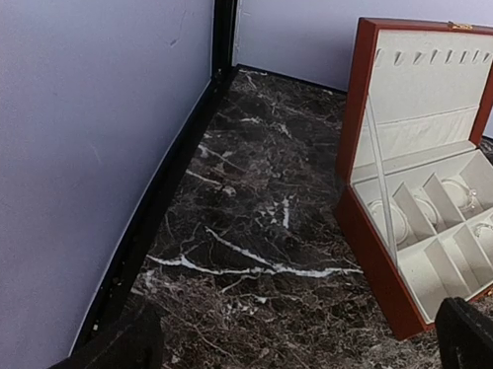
Prompt: From the camera's view, which way would the jewelry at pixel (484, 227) have to be slid to move it toward the gripper, right or left? Return JSON.
Response: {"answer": "left"}

Prompt: Which half of the photo would a careless crop have to discard to lose the part of the box at pixel (432, 190), right or left? Return JSON.
Response: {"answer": "right"}

Prompt: For a person standing where the camera is and facing the same way, which hand, left or right, is farther from the box at pixel (432, 190)? Return JSON.
Response: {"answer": "left"}

Prompt: To bring the jewelry within the gripper's grasp, should the gripper travel toward the camera image's left side? Return JSON.
Response: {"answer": "no"}

